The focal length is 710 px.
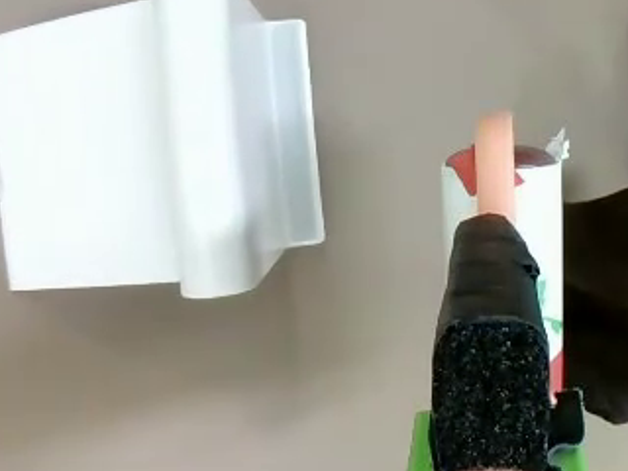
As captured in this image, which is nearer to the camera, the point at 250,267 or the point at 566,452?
the point at 566,452

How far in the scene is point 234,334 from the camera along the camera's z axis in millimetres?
334

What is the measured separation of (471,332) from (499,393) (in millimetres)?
11

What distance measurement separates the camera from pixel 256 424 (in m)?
0.342

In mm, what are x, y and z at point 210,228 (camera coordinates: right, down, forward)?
(-34, -2, 232)

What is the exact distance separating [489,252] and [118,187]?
6.00 inches

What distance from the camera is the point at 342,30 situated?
1.167 ft

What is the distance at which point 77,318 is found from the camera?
295 millimetres

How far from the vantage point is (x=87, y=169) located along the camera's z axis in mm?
256

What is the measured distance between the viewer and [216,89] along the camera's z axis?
22.7cm

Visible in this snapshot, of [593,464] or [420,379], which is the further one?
[593,464]

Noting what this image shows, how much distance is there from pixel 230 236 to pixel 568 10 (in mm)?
334

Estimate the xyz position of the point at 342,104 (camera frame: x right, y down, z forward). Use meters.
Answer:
(0.014, -0.066, 0.359)

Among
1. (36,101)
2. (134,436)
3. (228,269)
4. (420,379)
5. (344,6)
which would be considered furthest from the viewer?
(420,379)

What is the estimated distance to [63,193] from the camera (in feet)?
0.858

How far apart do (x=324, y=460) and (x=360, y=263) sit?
4.15 inches

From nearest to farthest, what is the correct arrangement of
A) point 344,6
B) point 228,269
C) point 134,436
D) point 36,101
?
point 228,269 < point 36,101 < point 134,436 < point 344,6

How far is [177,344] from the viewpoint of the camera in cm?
31.9

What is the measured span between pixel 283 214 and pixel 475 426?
0.188m

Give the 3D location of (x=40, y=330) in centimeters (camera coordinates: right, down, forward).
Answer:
(-11.7, 4.0, 28.6)

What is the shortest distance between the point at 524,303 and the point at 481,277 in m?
0.015

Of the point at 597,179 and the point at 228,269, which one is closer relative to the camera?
the point at 228,269

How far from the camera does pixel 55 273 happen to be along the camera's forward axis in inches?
10.56
